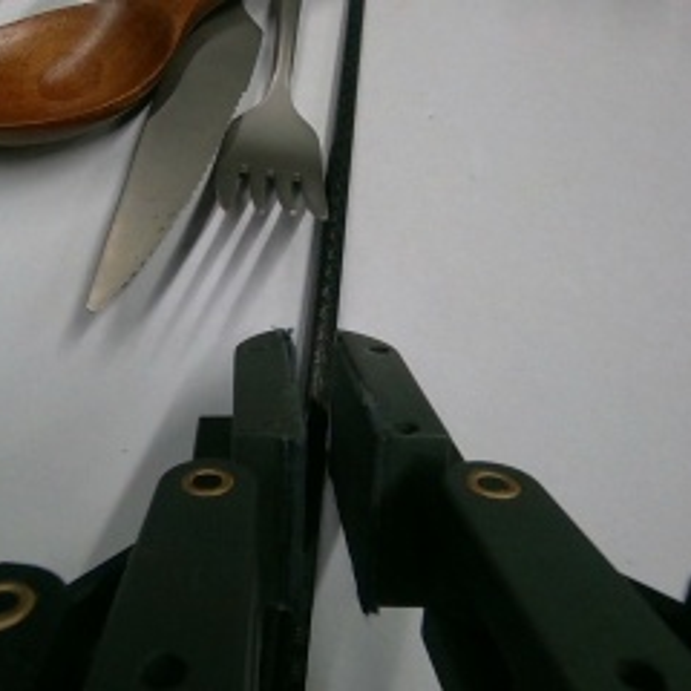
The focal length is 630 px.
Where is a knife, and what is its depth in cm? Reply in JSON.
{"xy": [194, 99], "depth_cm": 14.6}
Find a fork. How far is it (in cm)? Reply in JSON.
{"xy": [272, 142], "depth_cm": 14.5}
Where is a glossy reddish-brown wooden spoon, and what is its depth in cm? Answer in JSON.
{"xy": [41, 79], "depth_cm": 13.5}
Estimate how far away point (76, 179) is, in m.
0.139
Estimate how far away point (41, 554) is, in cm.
9.9
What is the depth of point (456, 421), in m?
0.120
